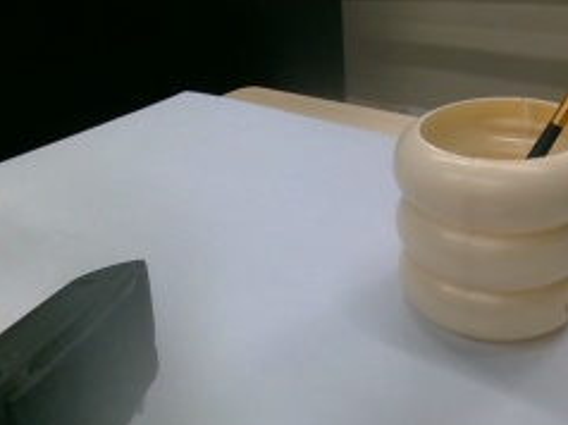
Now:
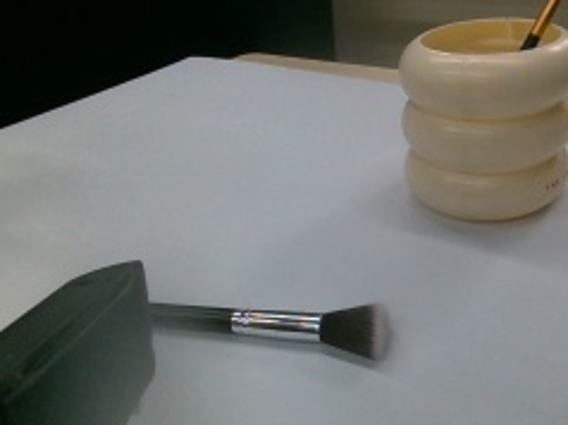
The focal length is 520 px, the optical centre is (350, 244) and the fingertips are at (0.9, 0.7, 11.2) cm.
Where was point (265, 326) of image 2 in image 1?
out of view
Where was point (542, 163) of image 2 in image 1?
[562, 280]
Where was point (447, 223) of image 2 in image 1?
[447, 339]
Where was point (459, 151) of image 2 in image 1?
[462, 264]
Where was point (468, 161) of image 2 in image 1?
[473, 276]
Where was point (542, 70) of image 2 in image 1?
[565, 180]
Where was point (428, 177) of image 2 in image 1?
[425, 285]
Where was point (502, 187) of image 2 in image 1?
[512, 306]
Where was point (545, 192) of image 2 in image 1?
[563, 312]
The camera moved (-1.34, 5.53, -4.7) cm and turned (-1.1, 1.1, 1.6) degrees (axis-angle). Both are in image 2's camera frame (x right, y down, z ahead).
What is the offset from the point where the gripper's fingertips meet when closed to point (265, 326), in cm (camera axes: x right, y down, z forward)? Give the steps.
Match in image 1: out of view, so can't triangulate
Depth by eye ≈ 24.9 cm
Right of the camera = (x - centre x) · depth / focal length = (265 - 350) · 24.9 / 520 = -4.1 cm
Down from the camera = (y - centre y) · depth / focal length = (326 - 244) · 24.9 / 520 = 3.9 cm
From the fingertips = (right, down, depth) - fingertips = (-4.1, 3.9, 24.9) - (0.9, 0.7, 11.2) = (-5.0, 3.2, 13.7) cm
Between the fingers? no
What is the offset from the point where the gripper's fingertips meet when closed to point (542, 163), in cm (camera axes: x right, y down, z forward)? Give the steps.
Match in image 1: (562, 280)
Lens distortion: small
With the camera's turn undone = (562, 280) rotated by (1.1, -1.1, -1.6) degrees = (551, 264)
Shift in y = 264 - 163 = 101 px
Pixels from centre = 264 - 244 = 20 px
Depth = (focal length · move down - pixels from centre · move ahead) / shift = (520 · 5.53 - 20 · (-4.7)) / 101 = (2875.6 - (-94)) / 101 = 2969.6 / 101 = 29.4 cm
Right of the camera = (x - centre x) · depth / focal length = (542 - 350) · 29.4 / 520 = 10.9 cm
Down from the camera = (y - centre y) · depth / focal length = (163 - 244) · 29.4 / 520 = -4.6 cm
From the fingertips = (right, down, depth) - fingertips = (10.9, -4.6, 29.4) - (0.9, 0.7, 11.2) = (10.0, -5.3, 18.2) cm
Between the fingers? no
